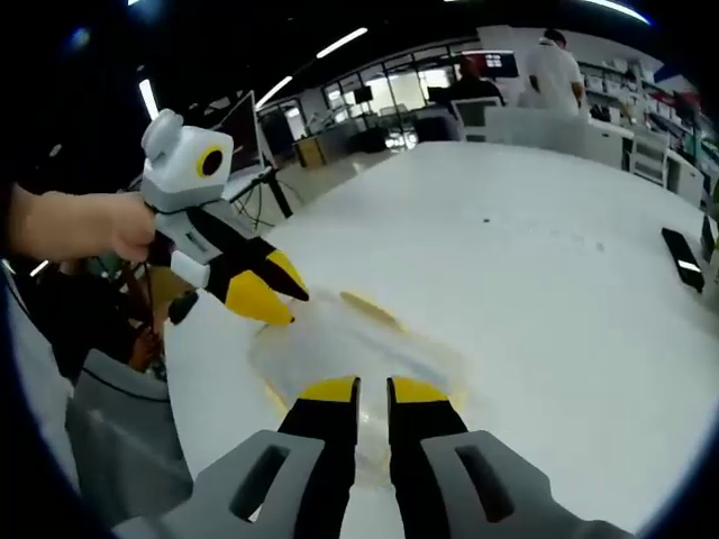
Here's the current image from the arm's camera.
**Question:** Tell me: point (356, 401) or point (283, 386), which is nearer the camera?
**Answer:** Point (356, 401).

**Question:** Estimate depth: point (540, 303).
**Answer:** About 22.0 cm.

**Question:** How far is point (356, 401) away from point (282, 101)?
**Answer:** About 650.7 cm.

**Question:** Estimate how far point (331, 137) lies from point (347, 112) in the physical scene.
**Answer:** About 71.6 cm.

**Question:** Point (347, 112): more than 600 cm from the lens or not?
**Answer:** No.

**Question:** Which has the larger depth value, point (556, 212) or point (282, 101)?
**Answer:** Point (282, 101).

**Question:** Quick one: depth of point (331, 137)?
**Answer:** About 445.1 cm.

**Question:** Point (540, 303) from point (556, 212), distance?
**Answer:** About 23.6 cm.

